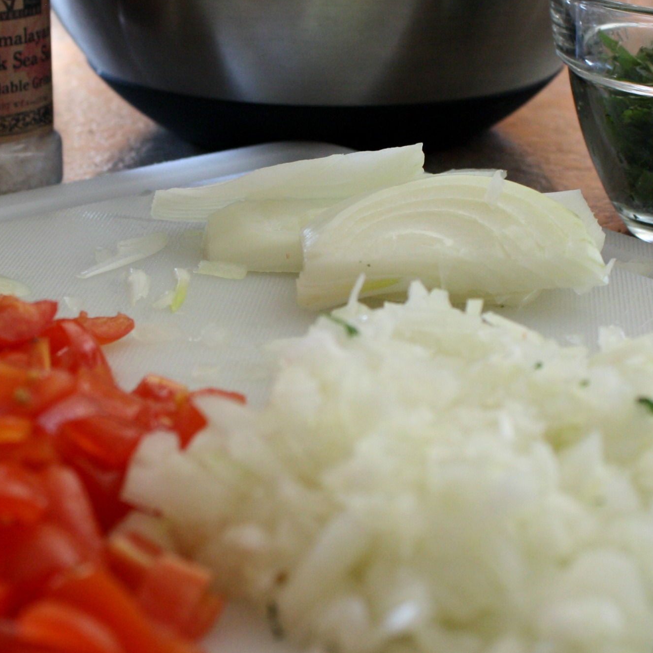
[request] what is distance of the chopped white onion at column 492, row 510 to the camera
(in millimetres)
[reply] 401 millimetres
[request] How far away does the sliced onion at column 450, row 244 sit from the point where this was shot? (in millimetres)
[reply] 519 millimetres
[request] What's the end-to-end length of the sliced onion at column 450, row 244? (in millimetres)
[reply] 71 millimetres
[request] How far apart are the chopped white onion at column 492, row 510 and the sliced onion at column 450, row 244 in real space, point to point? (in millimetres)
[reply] 128 millimetres
